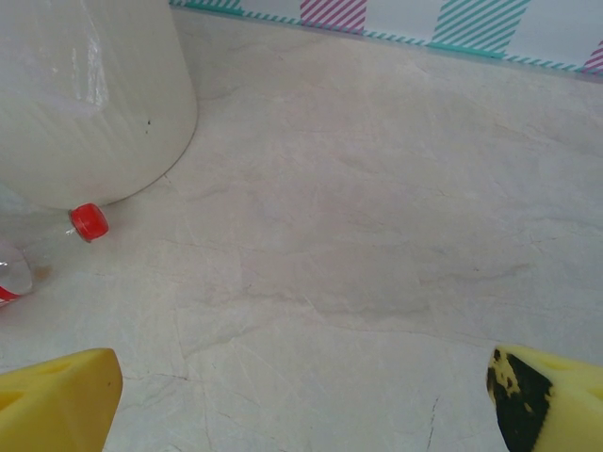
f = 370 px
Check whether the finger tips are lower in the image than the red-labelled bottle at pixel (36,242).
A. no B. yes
B
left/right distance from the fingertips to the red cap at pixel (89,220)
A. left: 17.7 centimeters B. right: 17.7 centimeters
A
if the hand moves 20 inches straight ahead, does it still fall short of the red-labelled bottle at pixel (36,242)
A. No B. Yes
A
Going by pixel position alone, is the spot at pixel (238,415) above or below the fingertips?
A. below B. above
A
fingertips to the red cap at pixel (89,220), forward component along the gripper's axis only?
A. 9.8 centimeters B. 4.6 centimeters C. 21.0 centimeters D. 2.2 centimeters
C
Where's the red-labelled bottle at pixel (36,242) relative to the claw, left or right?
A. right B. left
B
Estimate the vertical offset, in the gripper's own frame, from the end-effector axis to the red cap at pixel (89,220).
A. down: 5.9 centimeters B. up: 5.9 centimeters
A
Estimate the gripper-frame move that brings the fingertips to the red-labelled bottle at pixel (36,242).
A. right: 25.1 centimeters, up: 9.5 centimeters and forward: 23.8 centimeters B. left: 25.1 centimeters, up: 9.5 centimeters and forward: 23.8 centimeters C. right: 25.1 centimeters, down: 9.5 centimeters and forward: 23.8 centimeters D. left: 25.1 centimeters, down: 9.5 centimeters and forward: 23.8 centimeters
D
